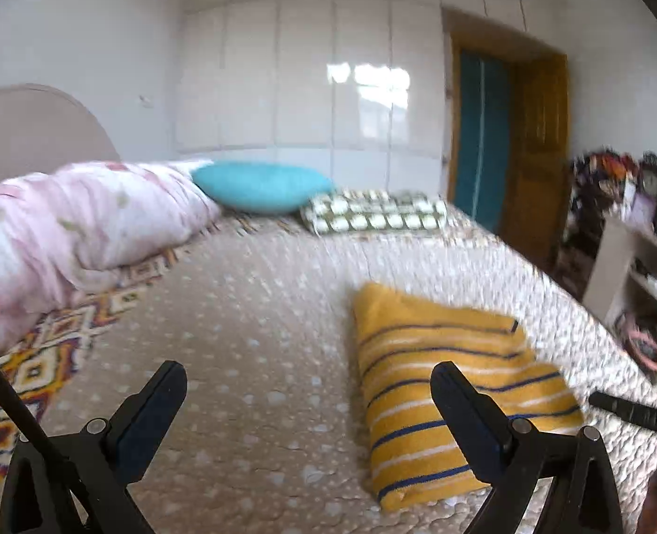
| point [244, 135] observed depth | 198 cm |
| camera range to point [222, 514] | 14 cm |
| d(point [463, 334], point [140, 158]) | 214 cm |
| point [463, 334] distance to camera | 25 cm |
